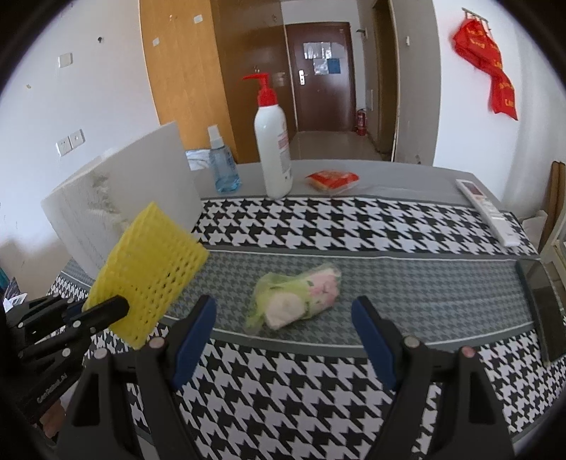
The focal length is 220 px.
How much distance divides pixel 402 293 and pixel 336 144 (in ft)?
9.935

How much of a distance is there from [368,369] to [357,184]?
29.8cm

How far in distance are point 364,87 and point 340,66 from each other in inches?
21.21

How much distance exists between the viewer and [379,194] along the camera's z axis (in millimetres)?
328

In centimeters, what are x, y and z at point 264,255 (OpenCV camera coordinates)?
(-2.2, 1.7, 25.7)

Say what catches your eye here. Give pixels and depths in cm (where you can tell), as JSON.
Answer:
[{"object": "blue spray bottle", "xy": [222, 163], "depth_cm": 35.4}, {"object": "red packet", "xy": [332, 178], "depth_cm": 33.3}, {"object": "white foam box", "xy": [123, 205], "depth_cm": 17.0}, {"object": "white pump bottle", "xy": [272, 145], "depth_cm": 28.8}, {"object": "dark phone", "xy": [545, 308]}, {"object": "remote", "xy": [487, 209]}]

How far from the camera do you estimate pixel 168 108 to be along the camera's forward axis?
1183mm

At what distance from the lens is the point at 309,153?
8.466ft

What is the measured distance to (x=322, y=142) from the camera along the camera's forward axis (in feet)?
9.572

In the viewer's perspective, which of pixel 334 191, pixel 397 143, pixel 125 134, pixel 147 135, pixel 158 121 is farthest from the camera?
pixel 397 143

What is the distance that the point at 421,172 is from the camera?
1.245 feet

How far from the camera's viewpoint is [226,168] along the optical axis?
0.363m

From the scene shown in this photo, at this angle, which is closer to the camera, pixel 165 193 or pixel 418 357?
pixel 418 357

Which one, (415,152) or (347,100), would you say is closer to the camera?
(415,152)

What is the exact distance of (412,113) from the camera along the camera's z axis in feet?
3.908

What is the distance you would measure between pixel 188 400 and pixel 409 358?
172mm

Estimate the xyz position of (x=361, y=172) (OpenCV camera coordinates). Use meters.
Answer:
(0.151, -0.132, 0.390)

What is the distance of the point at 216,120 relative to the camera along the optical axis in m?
1.228
